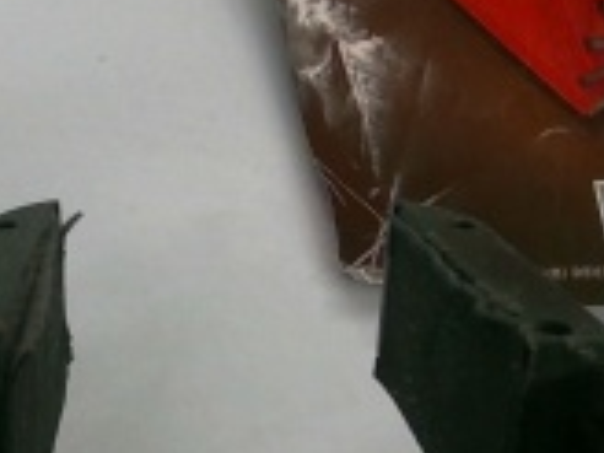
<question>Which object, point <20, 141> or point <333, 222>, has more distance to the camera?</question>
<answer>point <333, 222></answer>
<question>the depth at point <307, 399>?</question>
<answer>16.5 cm</answer>
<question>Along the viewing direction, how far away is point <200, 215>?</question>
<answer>17.8 cm</answer>
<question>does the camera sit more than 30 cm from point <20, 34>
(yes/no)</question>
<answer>no</answer>
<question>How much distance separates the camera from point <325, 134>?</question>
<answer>20.7 cm</answer>
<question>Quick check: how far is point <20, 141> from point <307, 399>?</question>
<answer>8.1 cm</answer>
